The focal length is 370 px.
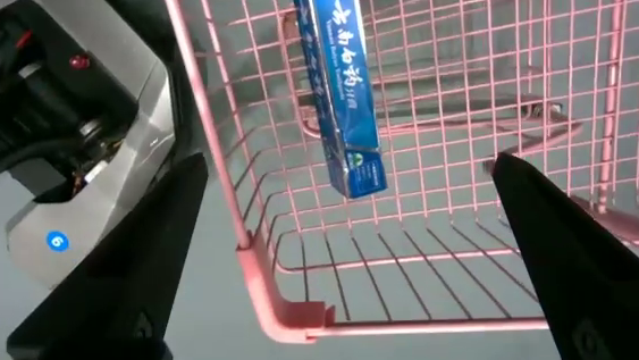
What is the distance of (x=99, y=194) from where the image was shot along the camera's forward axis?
0.795 meters

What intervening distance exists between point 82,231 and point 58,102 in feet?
0.929

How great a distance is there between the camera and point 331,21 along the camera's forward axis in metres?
0.302

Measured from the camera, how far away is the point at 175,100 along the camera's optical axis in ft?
2.397

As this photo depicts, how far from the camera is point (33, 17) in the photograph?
0.687 metres

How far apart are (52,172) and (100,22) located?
0.435m

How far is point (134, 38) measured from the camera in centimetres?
68.0

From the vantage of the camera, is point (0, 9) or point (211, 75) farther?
point (211, 75)

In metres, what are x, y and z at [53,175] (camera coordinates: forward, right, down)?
(0.911, -0.649, -0.011)

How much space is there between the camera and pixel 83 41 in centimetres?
68.8

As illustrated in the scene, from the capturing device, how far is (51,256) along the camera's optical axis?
87.2 cm

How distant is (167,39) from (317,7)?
2.301 ft

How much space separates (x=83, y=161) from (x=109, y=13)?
1.302ft

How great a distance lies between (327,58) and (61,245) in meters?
0.850

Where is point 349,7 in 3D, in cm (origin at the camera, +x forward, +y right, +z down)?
(30.2, 2.3, -13.9)

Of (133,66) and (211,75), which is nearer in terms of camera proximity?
(133,66)

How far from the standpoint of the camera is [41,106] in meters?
0.763

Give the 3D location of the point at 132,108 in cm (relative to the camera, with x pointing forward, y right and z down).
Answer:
(74.2, -37.3, -14.1)

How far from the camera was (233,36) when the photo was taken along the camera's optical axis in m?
0.892

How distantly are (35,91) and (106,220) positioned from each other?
0.960 ft
